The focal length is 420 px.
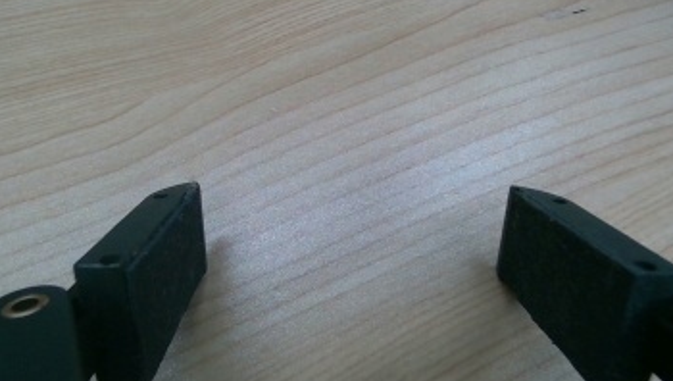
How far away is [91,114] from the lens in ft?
0.442

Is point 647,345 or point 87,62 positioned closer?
point 647,345

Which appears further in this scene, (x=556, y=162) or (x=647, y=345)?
(x=556, y=162)

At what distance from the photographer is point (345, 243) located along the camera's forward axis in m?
0.123

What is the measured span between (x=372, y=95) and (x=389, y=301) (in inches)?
2.86

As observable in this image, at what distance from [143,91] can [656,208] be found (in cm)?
17.3

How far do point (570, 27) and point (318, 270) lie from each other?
14.4 cm

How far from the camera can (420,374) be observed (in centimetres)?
10.8

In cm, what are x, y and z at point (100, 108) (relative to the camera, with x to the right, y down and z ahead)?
(-8.0, -2.8, 13.6)

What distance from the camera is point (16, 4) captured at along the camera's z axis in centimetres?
15.3

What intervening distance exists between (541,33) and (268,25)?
109 millimetres

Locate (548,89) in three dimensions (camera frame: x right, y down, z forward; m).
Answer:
(0.078, -0.037, 0.157)

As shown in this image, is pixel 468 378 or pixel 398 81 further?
pixel 398 81

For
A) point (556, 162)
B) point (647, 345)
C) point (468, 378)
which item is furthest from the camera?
point (556, 162)

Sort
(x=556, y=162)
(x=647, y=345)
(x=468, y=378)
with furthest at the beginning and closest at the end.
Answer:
(x=556, y=162)
(x=468, y=378)
(x=647, y=345)

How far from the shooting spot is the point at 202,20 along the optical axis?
160mm

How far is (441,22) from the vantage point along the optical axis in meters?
0.169

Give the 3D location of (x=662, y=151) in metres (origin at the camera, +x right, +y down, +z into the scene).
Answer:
(0.110, -0.013, 0.147)

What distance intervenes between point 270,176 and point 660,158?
0.131 metres

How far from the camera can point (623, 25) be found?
175mm

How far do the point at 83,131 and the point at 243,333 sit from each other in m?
0.085

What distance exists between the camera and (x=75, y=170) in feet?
0.410

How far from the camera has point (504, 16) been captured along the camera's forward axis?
173 mm
